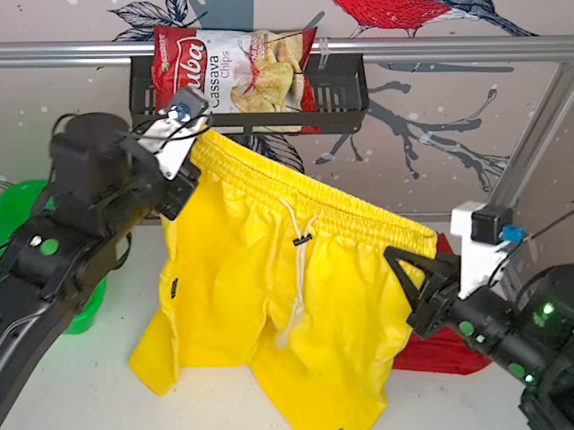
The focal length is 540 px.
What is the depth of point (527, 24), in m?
0.93
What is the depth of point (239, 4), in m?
0.92
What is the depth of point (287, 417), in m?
0.92
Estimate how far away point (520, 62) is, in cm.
98.0
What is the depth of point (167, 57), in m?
0.89
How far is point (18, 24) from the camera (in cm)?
91.9
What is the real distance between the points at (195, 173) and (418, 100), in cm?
67.2
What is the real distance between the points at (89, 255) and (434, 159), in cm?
93.7
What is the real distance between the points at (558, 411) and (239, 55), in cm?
66.7
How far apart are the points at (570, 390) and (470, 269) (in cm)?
13.9
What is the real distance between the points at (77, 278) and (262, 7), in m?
0.68
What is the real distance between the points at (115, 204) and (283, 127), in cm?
50.0
